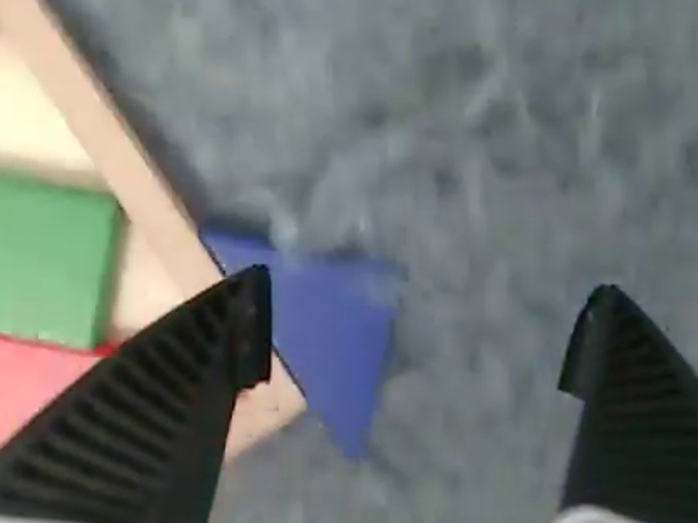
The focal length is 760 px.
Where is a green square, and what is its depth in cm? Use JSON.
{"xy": [32, 244], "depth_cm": 18.3}
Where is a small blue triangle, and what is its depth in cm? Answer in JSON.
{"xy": [333, 319], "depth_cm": 18.8}
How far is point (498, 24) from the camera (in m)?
0.185
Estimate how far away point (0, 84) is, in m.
0.180
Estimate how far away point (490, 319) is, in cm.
19.4
